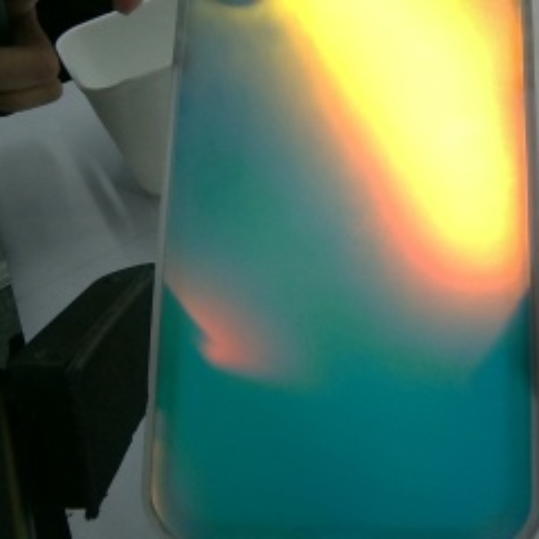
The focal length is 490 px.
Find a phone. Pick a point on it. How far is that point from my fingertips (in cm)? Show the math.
Where the fingertips would meet: pixel (336, 297), depth ≈ 11.2 cm
Phone: pixel (346, 400), depth ≈ 8.0 cm
Forward = object depth − fingertip depth = 8.0 − 11.2 = -3.2 cm
Right of the fingertips ≈ -0.1 cm
Down from the fingertips ≈ 1.5 cm
Total distance = √(forward² + right² + down²) = √((-3.2)² + (-0.1)² + 1.5²) = 3.5 cm
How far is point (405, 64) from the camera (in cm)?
8.6
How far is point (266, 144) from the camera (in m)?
0.085
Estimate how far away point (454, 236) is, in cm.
8.3
